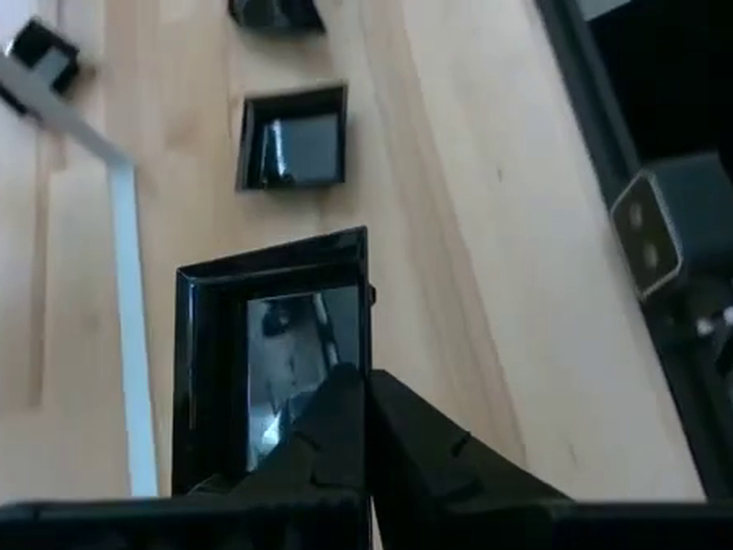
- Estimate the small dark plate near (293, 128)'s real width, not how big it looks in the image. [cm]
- 6.0cm
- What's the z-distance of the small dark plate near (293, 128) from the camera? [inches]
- 12.1in
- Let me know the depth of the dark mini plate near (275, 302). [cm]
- 13.1cm
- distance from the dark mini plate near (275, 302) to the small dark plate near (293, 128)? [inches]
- 8.0in
